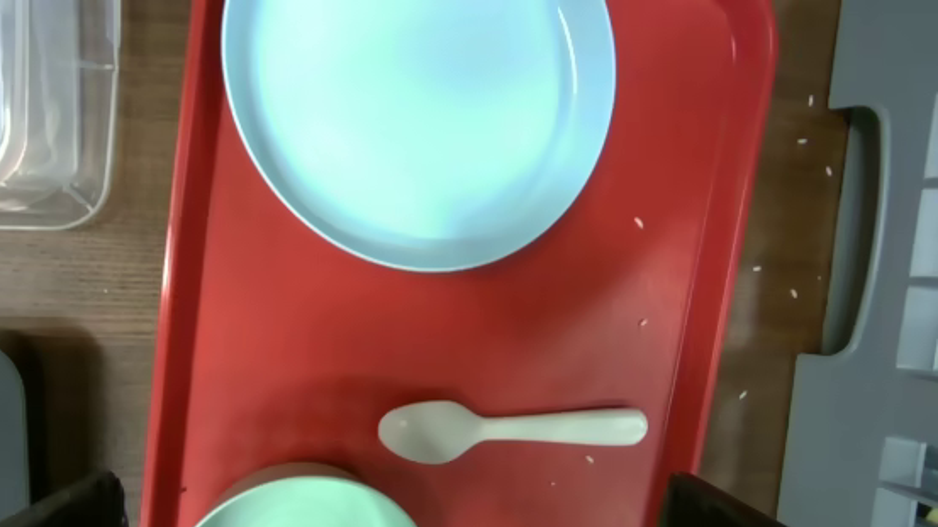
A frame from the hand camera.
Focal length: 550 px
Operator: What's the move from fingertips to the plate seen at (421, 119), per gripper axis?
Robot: right: 1.3cm / up: 3.7cm / forward: 20.6cm
